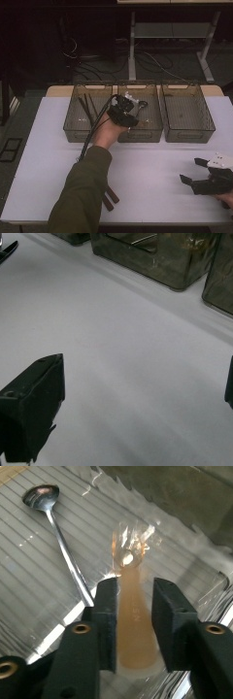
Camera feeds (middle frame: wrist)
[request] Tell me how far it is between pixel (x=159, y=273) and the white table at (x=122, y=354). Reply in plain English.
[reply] Going straight from pixel (x=159, y=273) to the white table at (x=122, y=354) covers 4.2 inches.
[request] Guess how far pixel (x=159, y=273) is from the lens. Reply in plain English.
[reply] By my estimate, pixel (x=159, y=273) is 8.8 inches from the camera.
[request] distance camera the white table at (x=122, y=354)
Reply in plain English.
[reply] The camera is separated from the white table at (x=122, y=354) by 6.8 inches.
